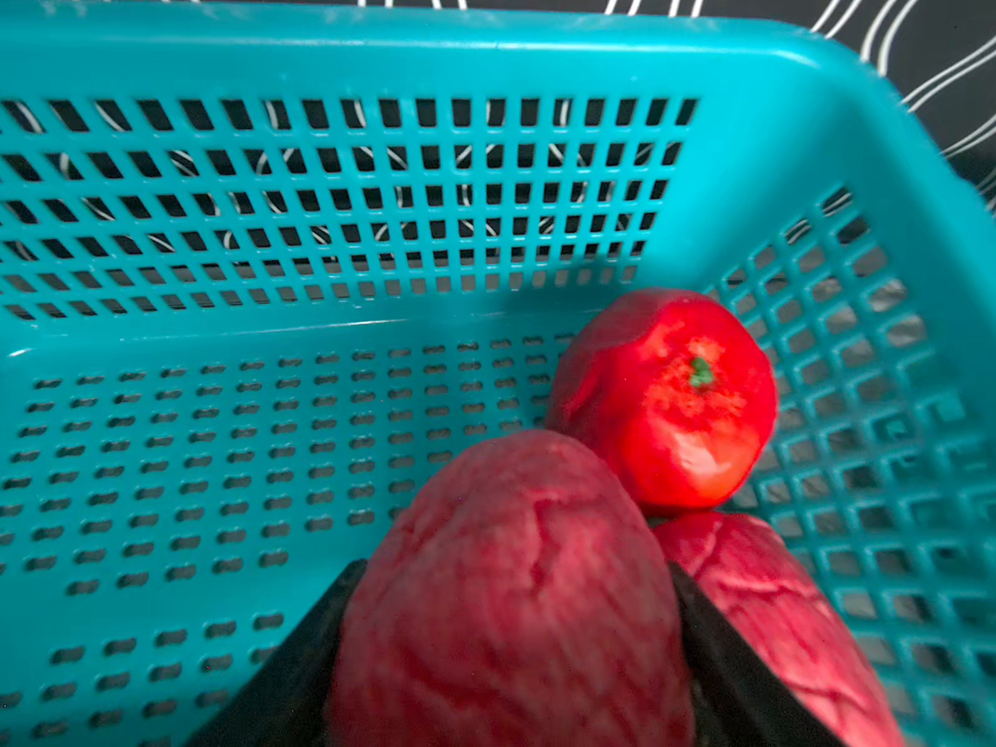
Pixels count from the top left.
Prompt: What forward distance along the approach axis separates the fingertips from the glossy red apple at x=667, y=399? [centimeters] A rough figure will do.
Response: The glossy red apple at x=667, y=399: 4 centimeters.

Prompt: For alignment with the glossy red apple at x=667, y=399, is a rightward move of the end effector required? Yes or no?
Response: Yes

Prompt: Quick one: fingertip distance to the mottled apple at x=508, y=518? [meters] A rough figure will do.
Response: Estimated at 0.04 meters.

